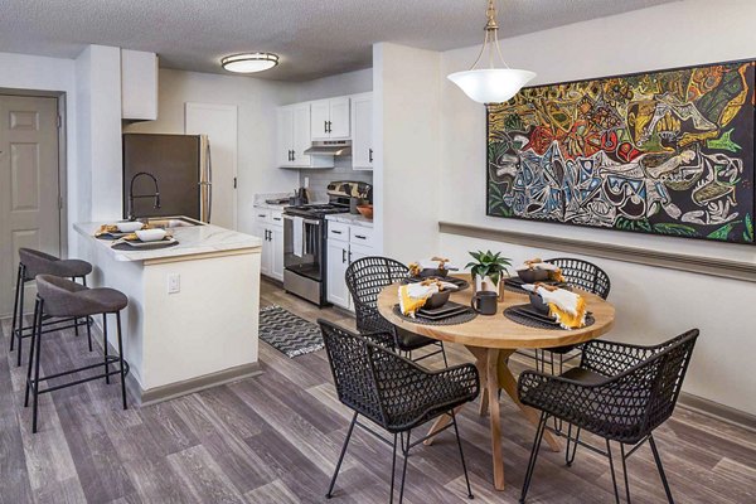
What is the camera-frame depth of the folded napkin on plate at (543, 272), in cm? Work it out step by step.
Opposite edges: (516, 271), (561, 270)
True size across the view: about 25.9 cm
Size in the image = sqrt((561 - 516)^2 + (271 - 270)^2) = 45 px
Focal length: about 540 px
Distance from the camera = focal length * true size / size in the image = 540 * 25.9 / 45 = 310.8 cm
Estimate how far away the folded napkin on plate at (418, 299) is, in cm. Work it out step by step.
Opposite edges: (398, 291), (438, 291)
True size across the view: about 19.0 cm
Size in the image = 438 - 398 = 40 px
Distance from the camera = focal length * true size / size in the image = 540 * 19.0 / 40 = 256.5 cm
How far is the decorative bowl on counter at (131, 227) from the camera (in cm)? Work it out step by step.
Opposite edges: (116, 226), (144, 225)
True size across the view: about 19.9 cm
Size in the image = sqrt((144 - 116)^2 + (226 - 225)^2) = 28 px
Distance from the camera = focal length * true size / size in the image = 540 * 19.9 / 28 = 383.8 cm
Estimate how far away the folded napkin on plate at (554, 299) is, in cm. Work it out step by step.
Opposite edges: (527, 283), (580, 327)
True size across the view: about 30.2 cm
Size in the image = sqrt((580 - 527)^2 + (327 - 283)^2) = 69 px
Distance from the camera = focal length * true size / size in the image = 540 * 30.2 / 69 = 236.3 cm
